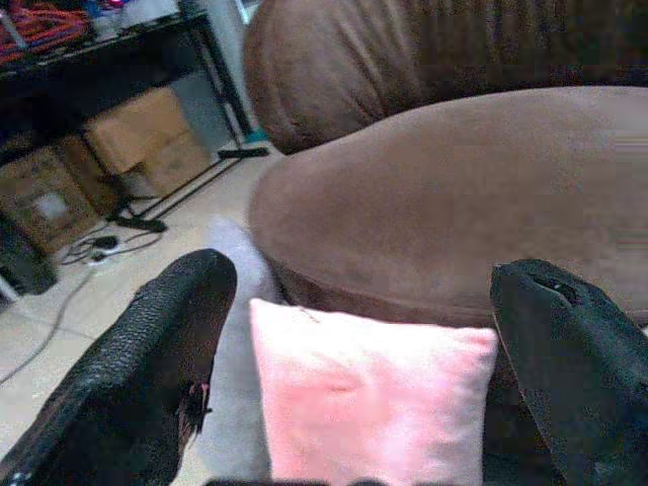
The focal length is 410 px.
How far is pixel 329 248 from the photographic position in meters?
0.475

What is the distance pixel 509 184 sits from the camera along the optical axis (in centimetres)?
42.8

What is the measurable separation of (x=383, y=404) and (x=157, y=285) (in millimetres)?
327

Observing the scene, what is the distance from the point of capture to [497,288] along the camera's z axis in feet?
0.329

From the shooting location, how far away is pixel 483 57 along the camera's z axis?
720mm

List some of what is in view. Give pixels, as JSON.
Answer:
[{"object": "black shelf", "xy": [91, 62]}]

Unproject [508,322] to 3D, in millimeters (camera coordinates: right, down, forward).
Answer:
(42, 18, 95)

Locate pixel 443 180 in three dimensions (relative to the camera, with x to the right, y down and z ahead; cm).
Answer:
(13.3, -7.1, 47.1)

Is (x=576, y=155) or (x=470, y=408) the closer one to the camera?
(x=470, y=408)

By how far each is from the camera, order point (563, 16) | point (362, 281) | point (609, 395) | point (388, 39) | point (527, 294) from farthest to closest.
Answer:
point (388, 39)
point (563, 16)
point (362, 281)
point (527, 294)
point (609, 395)

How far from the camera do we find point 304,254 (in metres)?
0.500

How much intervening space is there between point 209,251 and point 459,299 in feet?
1.039

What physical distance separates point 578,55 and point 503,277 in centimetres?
71.8

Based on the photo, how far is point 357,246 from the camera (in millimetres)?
452

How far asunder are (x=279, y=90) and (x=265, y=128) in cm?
8.0

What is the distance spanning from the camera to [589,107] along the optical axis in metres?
0.543

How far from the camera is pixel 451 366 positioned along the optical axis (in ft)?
1.152
